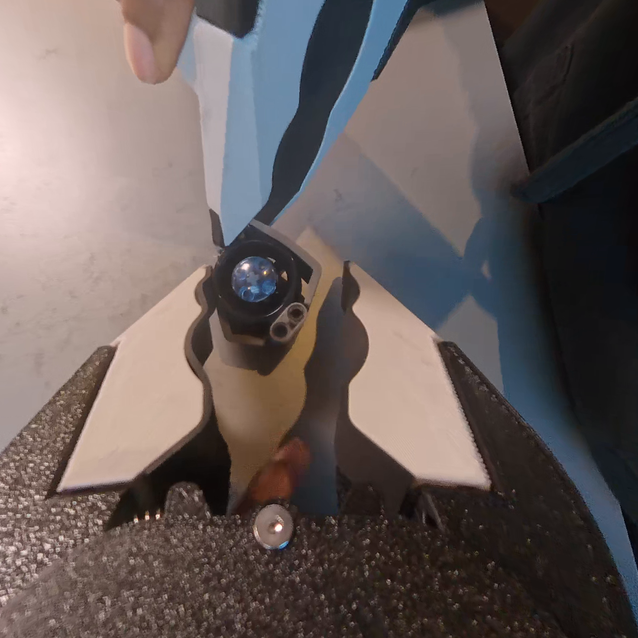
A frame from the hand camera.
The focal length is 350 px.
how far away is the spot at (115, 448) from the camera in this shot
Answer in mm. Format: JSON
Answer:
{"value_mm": 64}
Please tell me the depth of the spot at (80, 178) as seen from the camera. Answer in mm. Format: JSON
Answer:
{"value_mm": 154}
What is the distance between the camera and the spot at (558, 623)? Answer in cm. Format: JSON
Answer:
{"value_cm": 5.1}
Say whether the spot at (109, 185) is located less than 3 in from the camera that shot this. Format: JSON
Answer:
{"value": false}
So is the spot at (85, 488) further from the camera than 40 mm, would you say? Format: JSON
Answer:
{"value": true}
